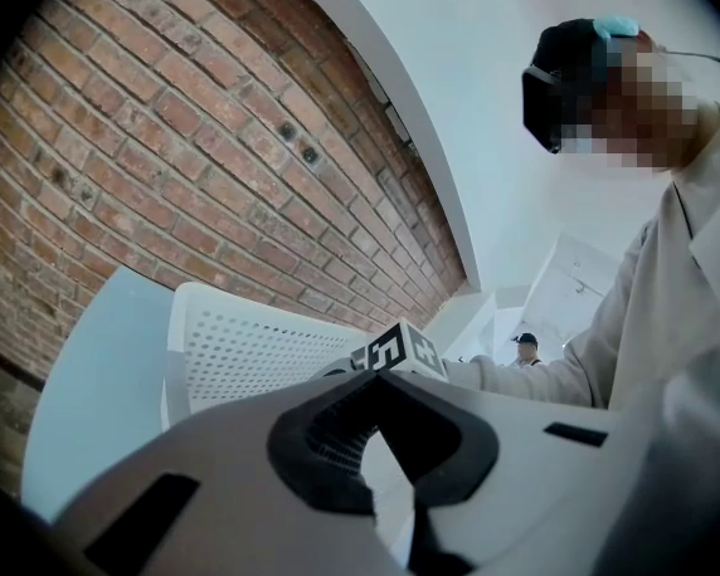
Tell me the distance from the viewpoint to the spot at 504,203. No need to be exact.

Around 623 millimetres

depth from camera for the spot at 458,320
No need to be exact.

Around 1015 millimetres

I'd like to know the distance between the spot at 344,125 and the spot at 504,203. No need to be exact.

Around 698 millimetres

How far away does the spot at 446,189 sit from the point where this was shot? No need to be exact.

Around 478 millimetres

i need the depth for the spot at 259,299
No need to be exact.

Around 482 millimetres

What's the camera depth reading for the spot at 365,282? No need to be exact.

Around 648 millimetres

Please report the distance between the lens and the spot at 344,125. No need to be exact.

Around 347 millimetres

